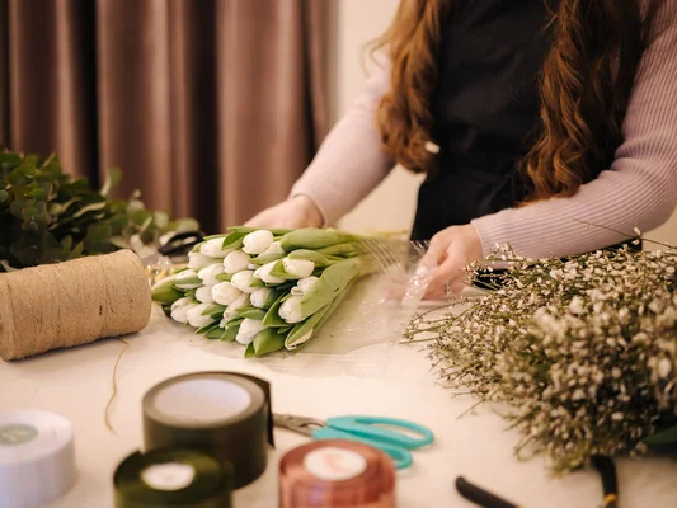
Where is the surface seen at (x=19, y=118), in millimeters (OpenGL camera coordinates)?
(-949, 403, -2062)

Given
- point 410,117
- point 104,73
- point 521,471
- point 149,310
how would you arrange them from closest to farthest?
1. point 521,471
2. point 149,310
3. point 410,117
4. point 104,73

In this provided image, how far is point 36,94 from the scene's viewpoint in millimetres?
2074

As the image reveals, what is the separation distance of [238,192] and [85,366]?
134 cm

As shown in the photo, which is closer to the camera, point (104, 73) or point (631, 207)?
point (631, 207)

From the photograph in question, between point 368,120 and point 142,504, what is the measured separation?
1057 mm

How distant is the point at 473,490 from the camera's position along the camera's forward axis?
0.57 m

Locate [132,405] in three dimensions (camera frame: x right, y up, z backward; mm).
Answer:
(-218, -160, -733)

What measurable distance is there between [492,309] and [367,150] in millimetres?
700

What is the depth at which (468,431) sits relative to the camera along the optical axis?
68 cm

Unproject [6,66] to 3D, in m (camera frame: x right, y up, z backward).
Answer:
(-0.99, 0.56, -2.07)

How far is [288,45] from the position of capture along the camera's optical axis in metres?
2.02

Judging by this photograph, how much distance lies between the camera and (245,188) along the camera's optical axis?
2135 millimetres

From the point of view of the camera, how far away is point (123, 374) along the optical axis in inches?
31.9

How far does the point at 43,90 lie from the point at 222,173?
1.91ft

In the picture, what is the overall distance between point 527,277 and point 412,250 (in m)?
0.34

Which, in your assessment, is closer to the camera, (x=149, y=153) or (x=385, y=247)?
(x=385, y=247)

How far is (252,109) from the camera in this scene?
6.84 ft

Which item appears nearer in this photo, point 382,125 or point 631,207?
point 631,207

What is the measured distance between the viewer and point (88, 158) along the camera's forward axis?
2.16 metres

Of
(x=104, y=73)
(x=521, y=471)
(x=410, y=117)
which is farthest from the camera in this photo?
(x=104, y=73)

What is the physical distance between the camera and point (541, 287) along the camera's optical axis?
2.48 feet

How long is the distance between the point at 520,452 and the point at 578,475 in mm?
56
